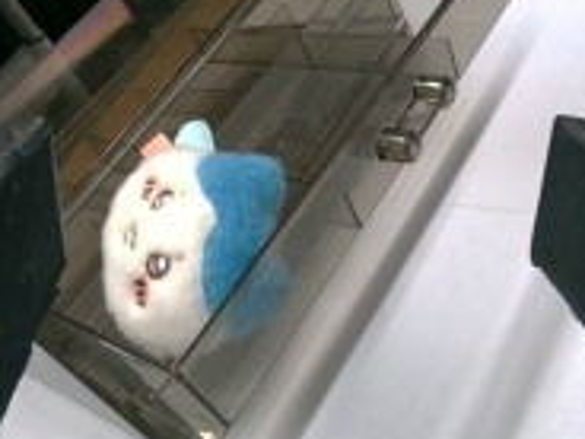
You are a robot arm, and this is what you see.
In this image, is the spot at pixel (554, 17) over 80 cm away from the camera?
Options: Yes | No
No
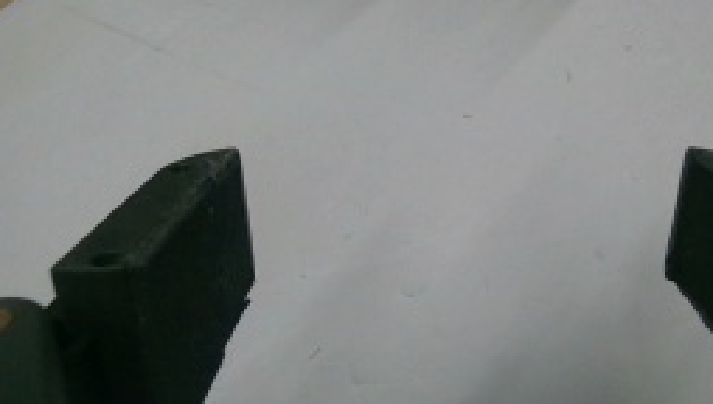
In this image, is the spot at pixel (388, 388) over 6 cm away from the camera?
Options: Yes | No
Yes
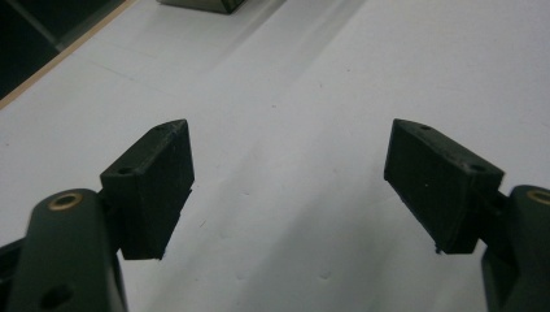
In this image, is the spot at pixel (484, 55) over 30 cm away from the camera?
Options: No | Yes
No
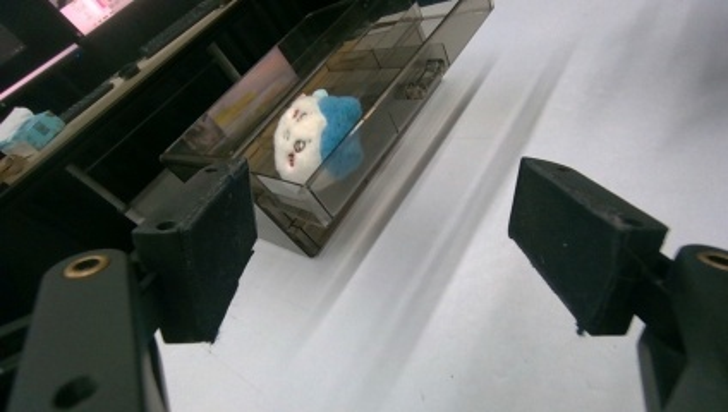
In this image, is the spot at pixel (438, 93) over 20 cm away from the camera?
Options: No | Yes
Yes
